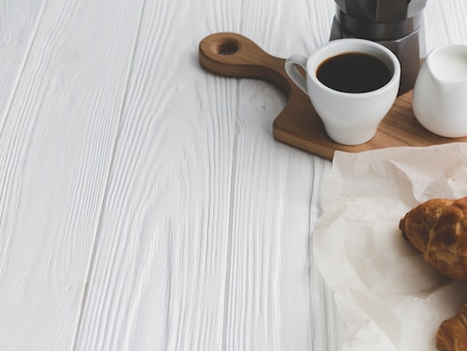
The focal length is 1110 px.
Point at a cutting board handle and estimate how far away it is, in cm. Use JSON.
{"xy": [243, 60], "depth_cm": 102.7}
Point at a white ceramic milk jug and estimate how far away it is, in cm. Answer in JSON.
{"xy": [454, 89], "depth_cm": 91.5}
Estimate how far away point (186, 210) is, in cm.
91.3
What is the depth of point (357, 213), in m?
0.890
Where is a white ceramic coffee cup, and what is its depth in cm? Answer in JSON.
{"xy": [343, 104], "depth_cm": 90.4}
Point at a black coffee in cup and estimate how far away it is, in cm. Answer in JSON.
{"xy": [353, 72], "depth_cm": 93.0}
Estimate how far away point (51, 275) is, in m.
0.873
